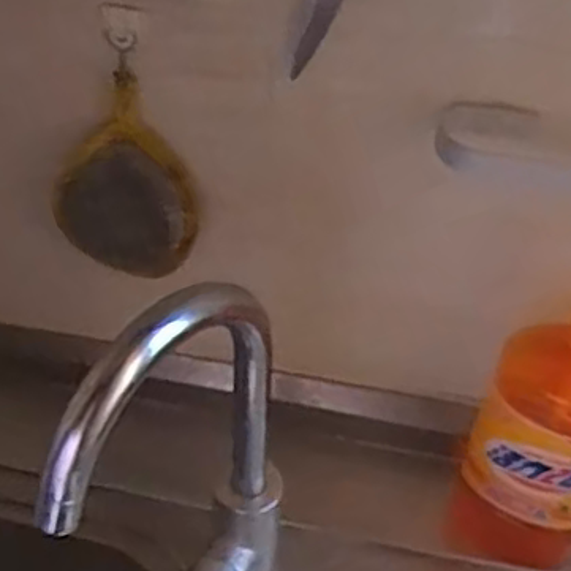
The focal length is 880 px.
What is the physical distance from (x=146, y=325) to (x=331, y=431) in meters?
0.359

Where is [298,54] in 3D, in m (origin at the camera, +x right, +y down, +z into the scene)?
(0.008, -0.145, 0.554)

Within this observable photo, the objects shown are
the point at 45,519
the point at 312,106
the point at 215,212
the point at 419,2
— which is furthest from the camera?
the point at 215,212

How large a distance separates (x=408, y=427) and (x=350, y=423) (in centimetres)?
5.0

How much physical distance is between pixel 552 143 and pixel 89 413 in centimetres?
35.1

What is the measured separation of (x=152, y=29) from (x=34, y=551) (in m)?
0.432

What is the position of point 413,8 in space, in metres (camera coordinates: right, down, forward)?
(0.076, -0.165, 0.530)

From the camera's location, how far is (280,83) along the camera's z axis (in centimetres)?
57.2

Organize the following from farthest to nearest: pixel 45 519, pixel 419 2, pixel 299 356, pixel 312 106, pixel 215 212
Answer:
pixel 299 356 > pixel 215 212 > pixel 312 106 > pixel 419 2 > pixel 45 519

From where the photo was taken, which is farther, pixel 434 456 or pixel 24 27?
pixel 434 456

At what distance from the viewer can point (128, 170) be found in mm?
587

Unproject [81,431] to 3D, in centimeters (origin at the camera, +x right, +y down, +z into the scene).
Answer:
(-9.5, 6.8, 40.6)

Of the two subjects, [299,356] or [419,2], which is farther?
[299,356]

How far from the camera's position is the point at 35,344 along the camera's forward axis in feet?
2.478

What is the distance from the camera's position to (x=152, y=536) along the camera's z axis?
69.9cm

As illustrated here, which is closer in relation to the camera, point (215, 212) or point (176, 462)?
point (215, 212)

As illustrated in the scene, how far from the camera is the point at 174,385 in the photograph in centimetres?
75.9

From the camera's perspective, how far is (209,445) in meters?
0.734

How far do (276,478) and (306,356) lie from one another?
0.129 m

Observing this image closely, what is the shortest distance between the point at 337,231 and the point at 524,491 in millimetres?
227

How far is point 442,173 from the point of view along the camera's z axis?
606mm

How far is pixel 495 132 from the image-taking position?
0.566m

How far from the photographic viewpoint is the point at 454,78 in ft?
1.848
